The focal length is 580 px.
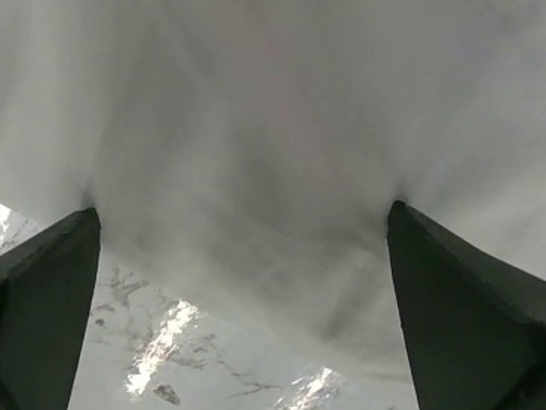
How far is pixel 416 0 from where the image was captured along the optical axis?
4.70 inches

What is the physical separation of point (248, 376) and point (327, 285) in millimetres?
48

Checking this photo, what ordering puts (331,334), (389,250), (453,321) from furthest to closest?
1. (331,334)
2. (389,250)
3. (453,321)

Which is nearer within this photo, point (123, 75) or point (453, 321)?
point (453, 321)

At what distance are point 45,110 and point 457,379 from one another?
0.105 m

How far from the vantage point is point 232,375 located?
0.627 feet

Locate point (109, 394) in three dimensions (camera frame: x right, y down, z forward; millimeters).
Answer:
(-55, 63, 198)

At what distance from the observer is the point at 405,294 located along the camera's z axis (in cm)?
13.6

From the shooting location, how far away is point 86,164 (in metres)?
0.143

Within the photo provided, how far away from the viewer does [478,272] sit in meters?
0.102

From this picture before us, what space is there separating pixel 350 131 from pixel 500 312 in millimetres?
62

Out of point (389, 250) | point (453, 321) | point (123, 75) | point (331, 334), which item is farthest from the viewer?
point (331, 334)

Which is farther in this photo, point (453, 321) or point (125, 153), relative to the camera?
point (125, 153)

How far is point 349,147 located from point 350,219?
0.82 inches

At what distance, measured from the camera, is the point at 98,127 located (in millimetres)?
138

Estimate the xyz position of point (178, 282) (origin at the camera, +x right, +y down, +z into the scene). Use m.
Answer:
(-0.027, 0.022, 0.165)

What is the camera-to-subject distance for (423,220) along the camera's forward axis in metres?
0.133

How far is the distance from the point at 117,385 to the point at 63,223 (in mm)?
85

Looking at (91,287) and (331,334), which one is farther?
(331,334)

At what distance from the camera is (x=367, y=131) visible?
0.450ft

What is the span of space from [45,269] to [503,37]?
105 millimetres

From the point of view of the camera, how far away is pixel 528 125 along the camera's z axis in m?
0.133

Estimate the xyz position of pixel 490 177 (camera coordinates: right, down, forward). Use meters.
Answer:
(0.052, -0.007, 0.141)
